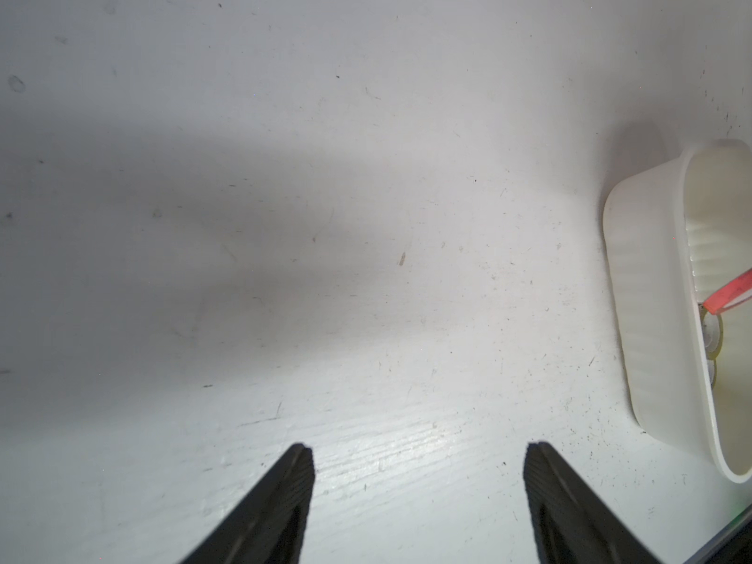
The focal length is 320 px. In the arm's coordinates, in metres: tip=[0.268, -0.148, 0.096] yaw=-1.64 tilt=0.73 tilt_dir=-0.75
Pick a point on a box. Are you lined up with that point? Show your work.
Box: pixel (644, 303)
Where the gripper would land if lowered vertically: (345, 389)
Error right in the image ≈ 0.219 m
Error up in the image ≈ 0.040 m
Image right, in the arm's axes = (cos(yaw), sin(yaw)) = (cos(-1.64), sin(-1.64)) = (-0.069, -0.998)
Image up, in the arm's axes = (-sin(yaw), cos(yaw)) = (0.998, -0.069)
Move = error right · image right + error up · image up = 0.219 · (-0.069, -0.998) + 0.040 · (0.998, -0.069) = (0.025, -0.221) m
Target = tip + move = (0.268, -0.148) + (0.025, -0.221) = (0.293, -0.369) m
Distance to move = √(0.025² + (-0.221)²) = 0.222 m
Lined up (within 0.02 m)? 0.222 ≥ 0.02, so no
